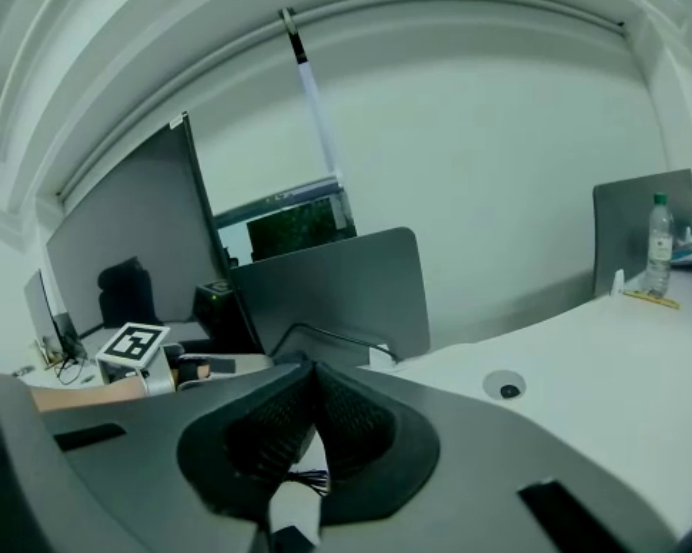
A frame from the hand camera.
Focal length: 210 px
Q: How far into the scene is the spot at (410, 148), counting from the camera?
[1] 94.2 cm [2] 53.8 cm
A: [2] 53.8 cm
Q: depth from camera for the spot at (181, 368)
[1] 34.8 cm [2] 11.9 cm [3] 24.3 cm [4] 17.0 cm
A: [4] 17.0 cm
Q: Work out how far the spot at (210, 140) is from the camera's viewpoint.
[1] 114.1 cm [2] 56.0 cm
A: [2] 56.0 cm
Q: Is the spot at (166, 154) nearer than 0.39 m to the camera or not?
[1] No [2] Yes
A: [2] Yes
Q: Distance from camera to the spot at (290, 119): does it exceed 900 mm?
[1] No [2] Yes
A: [1] No
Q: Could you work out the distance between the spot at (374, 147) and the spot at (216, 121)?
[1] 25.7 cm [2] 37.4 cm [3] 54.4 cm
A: [3] 54.4 cm
